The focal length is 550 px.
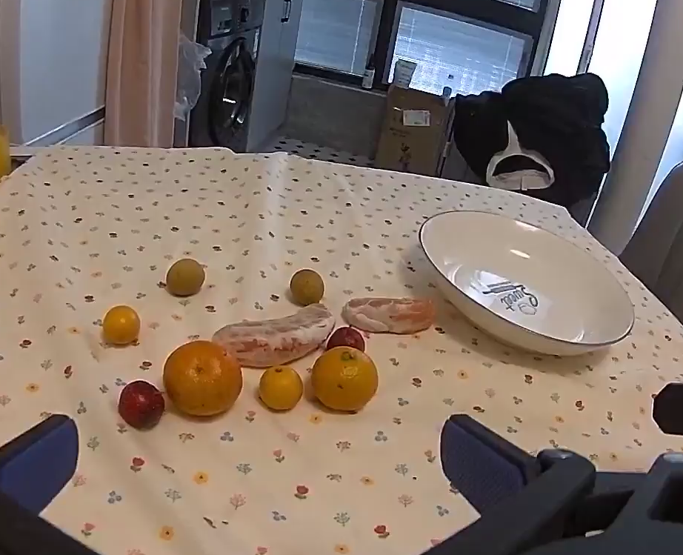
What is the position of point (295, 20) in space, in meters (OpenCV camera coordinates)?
(-0.198, -1.304, 2.582)

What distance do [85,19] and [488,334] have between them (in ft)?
3.491

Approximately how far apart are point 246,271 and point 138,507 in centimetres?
22.4

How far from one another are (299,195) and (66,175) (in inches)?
9.68

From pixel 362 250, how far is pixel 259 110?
210.7 cm

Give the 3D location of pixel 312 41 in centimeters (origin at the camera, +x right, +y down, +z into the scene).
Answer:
(-12.7, -130.2, 284.9)

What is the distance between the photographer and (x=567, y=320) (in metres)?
0.464

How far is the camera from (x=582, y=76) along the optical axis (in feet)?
4.494

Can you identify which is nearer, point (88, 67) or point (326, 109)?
point (88, 67)

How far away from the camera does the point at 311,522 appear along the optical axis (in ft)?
0.832

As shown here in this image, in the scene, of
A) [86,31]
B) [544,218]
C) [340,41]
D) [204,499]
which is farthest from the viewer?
[340,41]

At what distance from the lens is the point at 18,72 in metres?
0.842

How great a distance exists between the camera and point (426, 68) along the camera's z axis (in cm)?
283.3

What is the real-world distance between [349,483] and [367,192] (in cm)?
40.2

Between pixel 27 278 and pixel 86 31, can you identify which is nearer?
pixel 27 278

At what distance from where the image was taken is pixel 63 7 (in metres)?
0.908

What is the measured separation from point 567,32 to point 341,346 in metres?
2.416

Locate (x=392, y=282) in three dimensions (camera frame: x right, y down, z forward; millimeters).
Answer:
(43, 4, 464)

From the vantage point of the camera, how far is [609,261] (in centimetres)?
61.5

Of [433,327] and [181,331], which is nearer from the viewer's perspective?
[181,331]

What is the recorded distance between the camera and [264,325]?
352mm

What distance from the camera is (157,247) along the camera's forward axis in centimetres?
43.1

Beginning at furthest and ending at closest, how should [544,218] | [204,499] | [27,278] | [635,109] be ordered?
[635,109]
[544,218]
[27,278]
[204,499]
